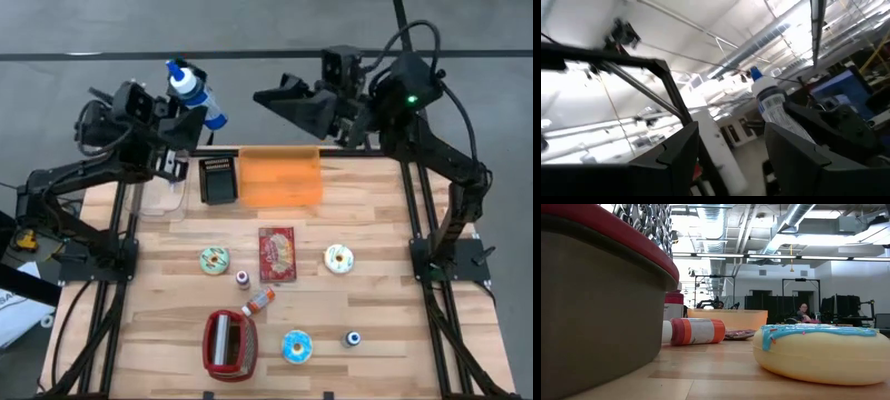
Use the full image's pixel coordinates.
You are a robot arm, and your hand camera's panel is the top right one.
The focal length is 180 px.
Q1. Sideways distance, fingertips to the bottle at x=773, y=106, in cm?
A1. Right by 4.3 cm

Q2. gripper pushed 4 cm where it points... still short of the bottle at x=773, y=106? Yes or no?
A2. Yes

